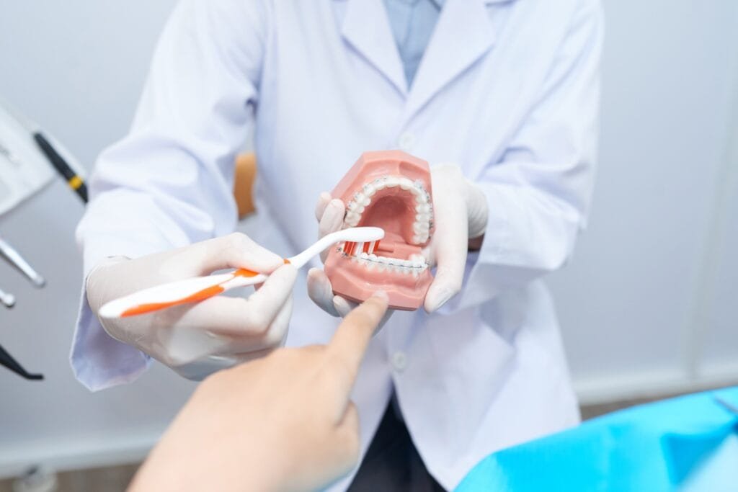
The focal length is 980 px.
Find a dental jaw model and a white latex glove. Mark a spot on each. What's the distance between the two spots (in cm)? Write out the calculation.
Dental jaw model: at (401, 222), depth ≈ 68.0 cm
White latex glove: at (206, 318), depth ≈ 56.4 cm
Difference in the image plane ≈ 13.0 cm
Depth difference = 68.0 - 56.4 = 11.6 cm
Total distance = √(difference in the image plane² + depth difference²) = √(13.0² + 11.6²) = 17.4 cm
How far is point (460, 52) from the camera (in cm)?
80.8
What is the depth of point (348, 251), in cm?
64.7
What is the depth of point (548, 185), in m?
0.816
